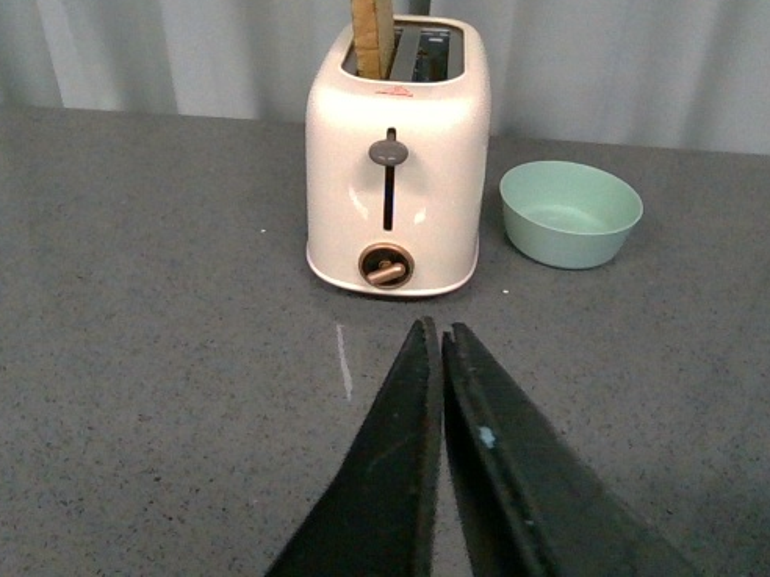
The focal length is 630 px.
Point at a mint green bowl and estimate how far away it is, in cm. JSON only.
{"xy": [572, 213], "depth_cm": 58.8}
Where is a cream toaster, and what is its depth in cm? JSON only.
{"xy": [398, 143], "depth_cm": 38.6}
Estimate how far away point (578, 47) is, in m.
0.686
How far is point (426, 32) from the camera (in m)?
0.558
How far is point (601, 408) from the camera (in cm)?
39.4
